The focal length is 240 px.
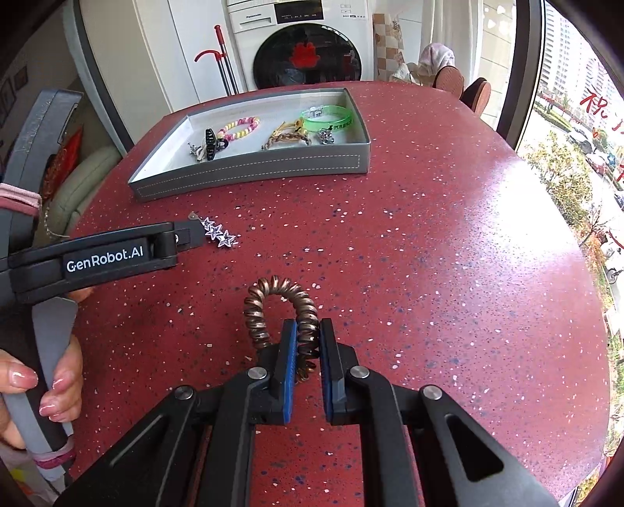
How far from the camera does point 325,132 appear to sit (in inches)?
10.46

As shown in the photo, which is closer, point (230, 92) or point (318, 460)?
point (318, 460)

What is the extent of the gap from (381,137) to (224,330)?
28.4 cm

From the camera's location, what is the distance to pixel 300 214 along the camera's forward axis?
20.6 centimetres

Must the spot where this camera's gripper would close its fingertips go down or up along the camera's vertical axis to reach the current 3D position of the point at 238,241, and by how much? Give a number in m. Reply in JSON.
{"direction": "up", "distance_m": 0.057}

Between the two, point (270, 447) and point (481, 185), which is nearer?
point (270, 447)

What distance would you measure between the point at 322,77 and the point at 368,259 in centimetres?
109.4

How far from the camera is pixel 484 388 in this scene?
110 mm

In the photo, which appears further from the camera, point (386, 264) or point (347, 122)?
point (347, 122)

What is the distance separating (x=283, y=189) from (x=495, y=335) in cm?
22.6

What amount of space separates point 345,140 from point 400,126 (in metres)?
0.105

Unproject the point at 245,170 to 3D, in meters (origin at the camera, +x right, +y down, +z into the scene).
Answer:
(-0.061, -0.098, 0.225)

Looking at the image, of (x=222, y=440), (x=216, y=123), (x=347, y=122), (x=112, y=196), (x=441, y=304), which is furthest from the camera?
(x=216, y=123)

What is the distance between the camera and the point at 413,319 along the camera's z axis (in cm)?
14.6

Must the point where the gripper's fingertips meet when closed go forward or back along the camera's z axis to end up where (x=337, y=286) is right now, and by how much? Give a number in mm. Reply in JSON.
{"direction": "forward", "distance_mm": 36}

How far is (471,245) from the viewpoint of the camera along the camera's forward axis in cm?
17.0

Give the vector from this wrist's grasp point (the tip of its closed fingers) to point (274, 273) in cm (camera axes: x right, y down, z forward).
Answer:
(-2.4, -3.1, 4.8)

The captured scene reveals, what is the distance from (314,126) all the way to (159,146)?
0.772 ft

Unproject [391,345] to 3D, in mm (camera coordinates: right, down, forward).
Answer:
(54, 50, 139)

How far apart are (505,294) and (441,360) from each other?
0.272 feet

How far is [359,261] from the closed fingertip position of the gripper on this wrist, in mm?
71

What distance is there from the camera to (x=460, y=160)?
234 millimetres

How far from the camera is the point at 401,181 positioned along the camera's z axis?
217 mm

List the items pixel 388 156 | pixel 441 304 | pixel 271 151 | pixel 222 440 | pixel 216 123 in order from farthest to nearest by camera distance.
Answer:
pixel 216 123, pixel 388 156, pixel 271 151, pixel 441 304, pixel 222 440

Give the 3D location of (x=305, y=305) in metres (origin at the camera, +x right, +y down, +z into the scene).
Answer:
(0.000, 0.021, 0.126)

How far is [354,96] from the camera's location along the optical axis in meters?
0.366

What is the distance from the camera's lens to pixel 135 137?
75.9cm
